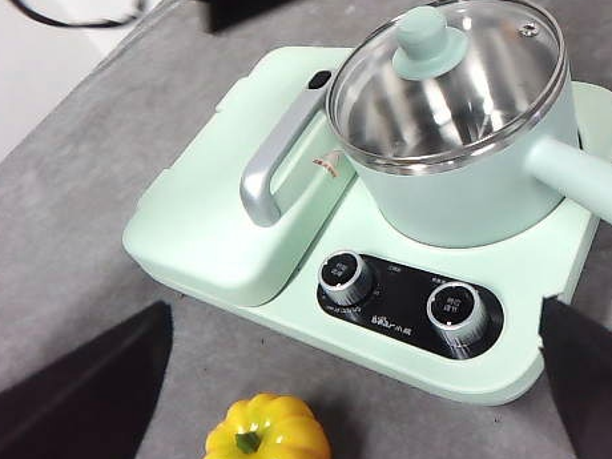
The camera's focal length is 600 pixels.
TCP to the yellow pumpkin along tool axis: 0.18 meters
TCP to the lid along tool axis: 0.26 meters
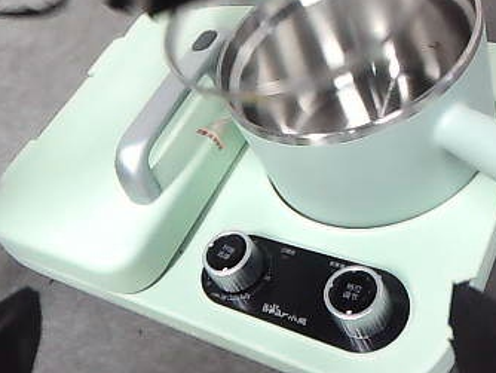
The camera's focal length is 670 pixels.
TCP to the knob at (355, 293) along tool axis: 0.20 meters
